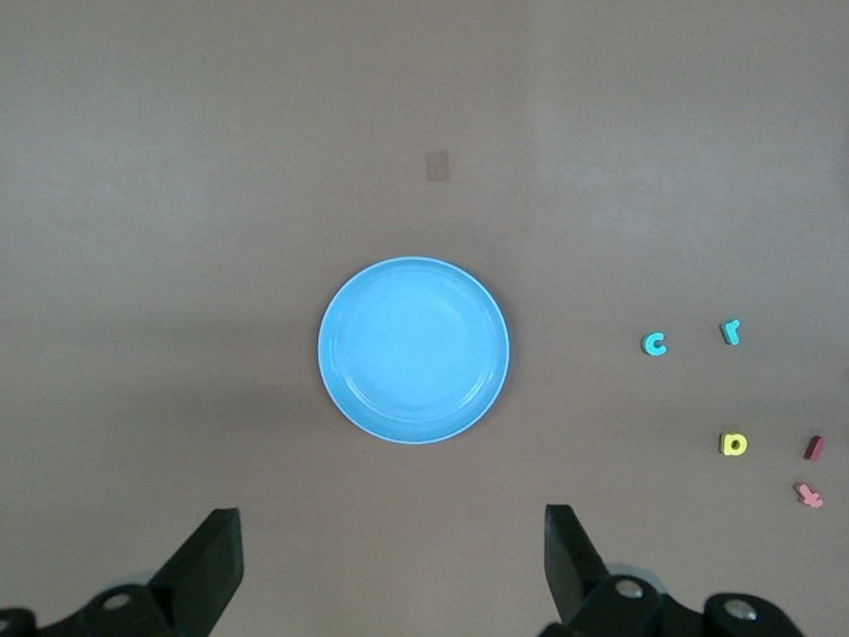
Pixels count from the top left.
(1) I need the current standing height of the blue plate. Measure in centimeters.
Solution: 1.9 cm
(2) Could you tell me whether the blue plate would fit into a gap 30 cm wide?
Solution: yes
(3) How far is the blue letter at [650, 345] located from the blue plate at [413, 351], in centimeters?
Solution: 25.5 cm
